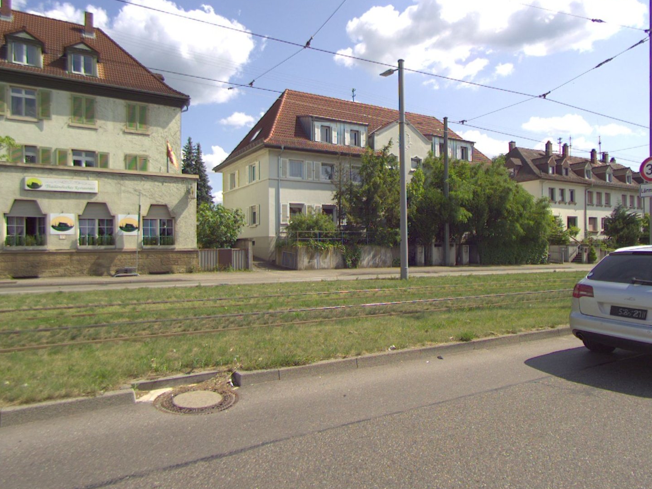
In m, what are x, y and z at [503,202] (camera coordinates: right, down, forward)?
(13.48, -3.03, 33.93)

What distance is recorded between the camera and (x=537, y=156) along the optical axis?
4994cm

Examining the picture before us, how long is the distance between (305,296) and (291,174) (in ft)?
71.8

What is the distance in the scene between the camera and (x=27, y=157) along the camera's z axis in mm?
20366

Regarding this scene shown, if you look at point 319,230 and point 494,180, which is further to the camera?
point 494,180

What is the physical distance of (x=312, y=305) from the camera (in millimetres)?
9738

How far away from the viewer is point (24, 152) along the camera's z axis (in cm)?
2429

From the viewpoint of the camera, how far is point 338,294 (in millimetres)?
11686

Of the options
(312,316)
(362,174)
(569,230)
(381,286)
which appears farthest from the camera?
(569,230)

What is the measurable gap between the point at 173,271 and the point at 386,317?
17.0m

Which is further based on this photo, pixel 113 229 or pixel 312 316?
pixel 113 229

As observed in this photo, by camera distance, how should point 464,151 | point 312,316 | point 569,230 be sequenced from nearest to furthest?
point 312,316 < point 464,151 < point 569,230

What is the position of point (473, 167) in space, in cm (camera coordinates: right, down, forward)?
(1184, -599, 3587)

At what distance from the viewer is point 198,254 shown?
24.7m

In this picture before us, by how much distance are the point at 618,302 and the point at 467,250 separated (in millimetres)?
32789

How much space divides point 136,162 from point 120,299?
19153 mm

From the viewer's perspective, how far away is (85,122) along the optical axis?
1007 inches

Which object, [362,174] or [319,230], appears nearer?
[319,230]

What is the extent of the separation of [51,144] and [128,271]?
8902 millimetres

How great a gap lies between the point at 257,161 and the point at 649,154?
25767 millimetres

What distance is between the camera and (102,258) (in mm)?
21973

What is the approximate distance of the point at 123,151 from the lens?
87.2ft

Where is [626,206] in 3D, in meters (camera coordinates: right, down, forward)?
(38.02, -4.65, 56.41)
